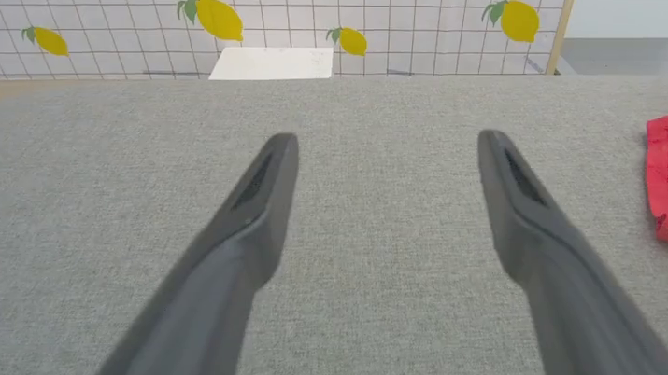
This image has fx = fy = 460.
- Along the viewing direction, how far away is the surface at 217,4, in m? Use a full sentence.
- From where the picture was taken, the surface at 217,4 is about 0.85 m away.
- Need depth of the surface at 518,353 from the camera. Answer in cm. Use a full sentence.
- Seen from the camera, the surface at 518,353 lies at a depth of 22 cm.
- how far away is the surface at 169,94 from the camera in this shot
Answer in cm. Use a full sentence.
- The surface at 169,94 has a depth from the camera of 40 cm.
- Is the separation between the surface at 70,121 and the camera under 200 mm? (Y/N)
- N
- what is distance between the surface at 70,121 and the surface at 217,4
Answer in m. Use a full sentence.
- A straight line from the surface at 70,121 to the surface at 217,4 would be 0.55 m long.
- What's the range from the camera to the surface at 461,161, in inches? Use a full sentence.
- The distance between the lens and the surface at 461,161 is 12 in.
